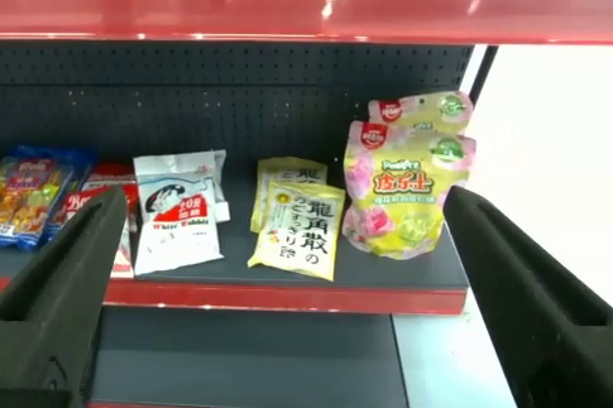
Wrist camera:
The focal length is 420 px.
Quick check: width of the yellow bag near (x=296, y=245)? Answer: About 4.8 in
